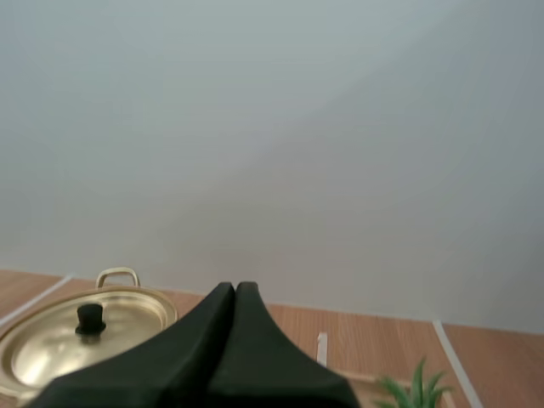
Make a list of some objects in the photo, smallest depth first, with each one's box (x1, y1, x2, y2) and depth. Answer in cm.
- gold pot with lid: [0, 268, 178, 404], 32.4 cm
- wooden tray: [334, 370, 456, 408], 34.6 cm

